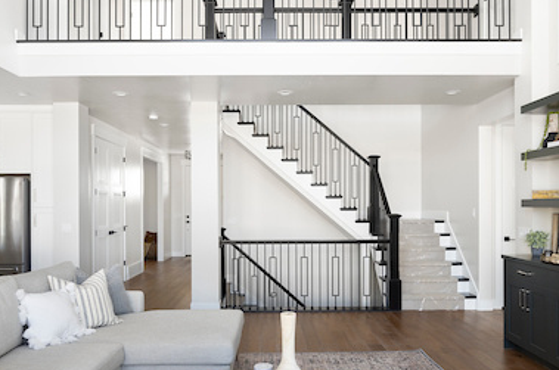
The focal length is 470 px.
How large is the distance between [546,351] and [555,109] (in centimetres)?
220

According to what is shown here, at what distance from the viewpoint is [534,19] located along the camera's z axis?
478 cm

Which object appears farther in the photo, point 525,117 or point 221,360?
point 525,117

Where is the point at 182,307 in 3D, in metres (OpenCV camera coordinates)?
(-1.28, 1.61, 6.09)

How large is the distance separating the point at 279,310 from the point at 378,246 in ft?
5.32

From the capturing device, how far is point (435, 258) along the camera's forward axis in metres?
6.88

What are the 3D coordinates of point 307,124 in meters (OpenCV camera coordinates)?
(0.47, -1.01, 8.08)

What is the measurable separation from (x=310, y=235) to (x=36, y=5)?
5097 mm

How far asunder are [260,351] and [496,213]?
3.65m

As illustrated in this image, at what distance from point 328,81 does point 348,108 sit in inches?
131

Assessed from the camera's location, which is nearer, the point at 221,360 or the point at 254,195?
the point at 221,360

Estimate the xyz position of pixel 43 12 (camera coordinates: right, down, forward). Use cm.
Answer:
(-279, -203, 566)

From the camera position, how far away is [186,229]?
472 inches

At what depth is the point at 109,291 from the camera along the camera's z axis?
151 inches

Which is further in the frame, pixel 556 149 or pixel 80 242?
pixel 80 242

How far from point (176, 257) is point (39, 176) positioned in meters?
6.08

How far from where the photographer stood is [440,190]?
743 cm

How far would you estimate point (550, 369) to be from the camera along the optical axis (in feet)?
12.6

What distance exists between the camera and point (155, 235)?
11380 millimetres

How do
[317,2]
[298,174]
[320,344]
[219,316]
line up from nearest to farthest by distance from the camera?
[219,316]
[320,344]
[298,174]
[317,2]

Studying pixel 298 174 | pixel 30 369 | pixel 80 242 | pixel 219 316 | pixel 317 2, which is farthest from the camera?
pixel 317 2

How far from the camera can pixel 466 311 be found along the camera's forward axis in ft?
19.7

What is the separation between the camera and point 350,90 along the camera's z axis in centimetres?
558
